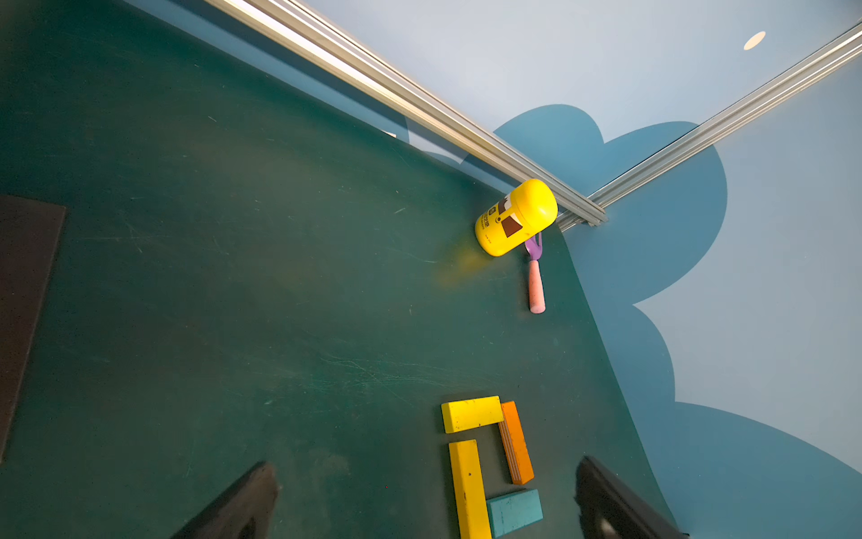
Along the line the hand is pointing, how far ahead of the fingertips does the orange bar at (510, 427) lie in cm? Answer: 19.1
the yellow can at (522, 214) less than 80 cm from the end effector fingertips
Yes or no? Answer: Yes
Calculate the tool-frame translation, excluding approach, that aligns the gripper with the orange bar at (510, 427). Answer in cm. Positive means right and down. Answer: 10.2, 21.9
